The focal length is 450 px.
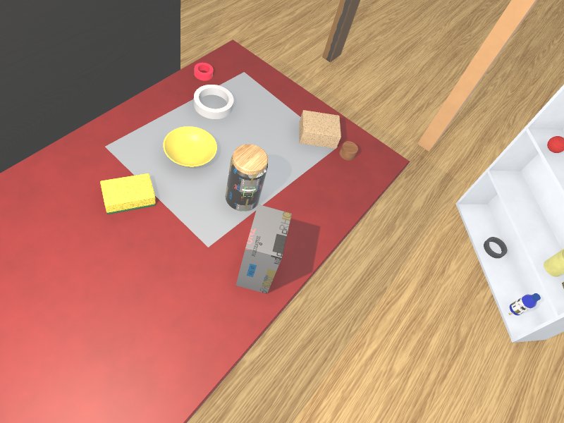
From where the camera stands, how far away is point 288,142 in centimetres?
114.1

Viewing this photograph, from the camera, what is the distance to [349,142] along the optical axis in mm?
1147

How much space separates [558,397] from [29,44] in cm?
215.5

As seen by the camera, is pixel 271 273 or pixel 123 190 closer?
pixel 271 273

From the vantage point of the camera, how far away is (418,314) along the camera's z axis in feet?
6.055

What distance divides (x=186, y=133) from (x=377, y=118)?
63.63 inches

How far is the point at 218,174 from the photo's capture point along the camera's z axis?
3.424 feet

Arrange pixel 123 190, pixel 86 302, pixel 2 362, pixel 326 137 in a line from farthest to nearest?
1. pixel 326 137
2. pixel 123 190
3. pixel 86 302
4. pixel 2 362

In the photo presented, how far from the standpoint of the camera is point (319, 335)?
171.6 cm

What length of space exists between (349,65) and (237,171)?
2014 mm

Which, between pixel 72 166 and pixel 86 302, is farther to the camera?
pixel 72 166

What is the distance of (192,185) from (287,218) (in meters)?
0.296

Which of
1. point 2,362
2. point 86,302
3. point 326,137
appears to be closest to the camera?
point 2,362

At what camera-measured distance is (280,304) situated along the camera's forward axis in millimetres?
895

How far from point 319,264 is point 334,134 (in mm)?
350

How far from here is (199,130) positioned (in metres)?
1.071

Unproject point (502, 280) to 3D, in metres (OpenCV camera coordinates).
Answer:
(0.990, 0.309, 2.007)

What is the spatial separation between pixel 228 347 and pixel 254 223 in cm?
23.8

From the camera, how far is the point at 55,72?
46.29 inches

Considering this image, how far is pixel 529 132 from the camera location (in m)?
1.761

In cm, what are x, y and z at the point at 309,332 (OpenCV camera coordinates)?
(10.7, 46.4, 171.4)

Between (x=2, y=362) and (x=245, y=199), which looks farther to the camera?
(x=245, y=199)

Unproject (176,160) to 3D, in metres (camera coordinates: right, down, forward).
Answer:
(-0.243, -0.118, 1.031)
